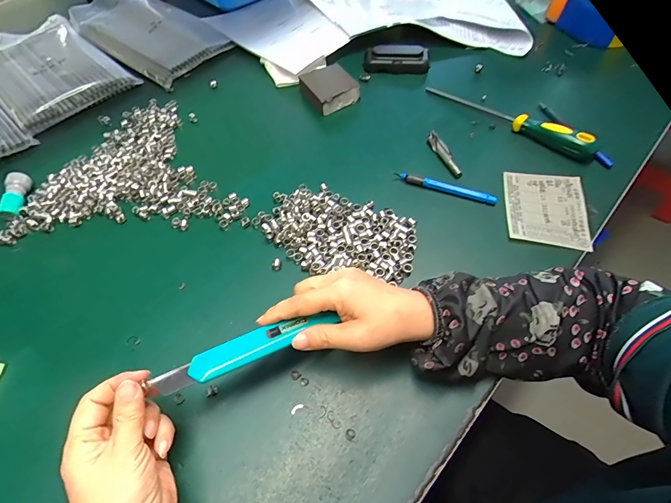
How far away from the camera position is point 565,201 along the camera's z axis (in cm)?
43.4

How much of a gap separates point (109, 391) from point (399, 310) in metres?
0.222

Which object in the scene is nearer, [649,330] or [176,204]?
[649,330]

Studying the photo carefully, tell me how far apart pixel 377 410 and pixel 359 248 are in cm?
16.6

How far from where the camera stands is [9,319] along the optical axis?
367 millimetres

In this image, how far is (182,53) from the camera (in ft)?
2.099

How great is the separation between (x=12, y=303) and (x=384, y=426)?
40.3cm

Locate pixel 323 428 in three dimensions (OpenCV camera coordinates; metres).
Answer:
(-0.010, 0.152, 0.305)

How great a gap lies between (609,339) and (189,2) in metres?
0.991

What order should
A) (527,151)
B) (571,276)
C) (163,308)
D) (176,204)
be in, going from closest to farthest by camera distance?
(571,276), (163,308), (176,204), (527,151)

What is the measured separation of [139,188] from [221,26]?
1.518 ft

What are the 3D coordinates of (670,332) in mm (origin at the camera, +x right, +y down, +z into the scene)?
(232, 56, 246)

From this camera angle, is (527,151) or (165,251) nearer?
(165,251)

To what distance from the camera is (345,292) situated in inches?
10.89

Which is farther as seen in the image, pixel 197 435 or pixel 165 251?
pixel 165 251

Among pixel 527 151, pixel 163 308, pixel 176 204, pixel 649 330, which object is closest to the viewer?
pixel 649 330

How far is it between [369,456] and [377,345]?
99 millimetres

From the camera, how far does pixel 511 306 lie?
0.288 m

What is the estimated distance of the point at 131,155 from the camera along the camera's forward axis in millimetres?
493

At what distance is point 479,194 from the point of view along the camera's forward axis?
1.405 feet

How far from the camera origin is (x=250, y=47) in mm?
645

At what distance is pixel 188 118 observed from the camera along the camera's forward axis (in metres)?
0.541

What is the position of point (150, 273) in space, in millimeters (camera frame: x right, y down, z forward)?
(-211, 25, 405)
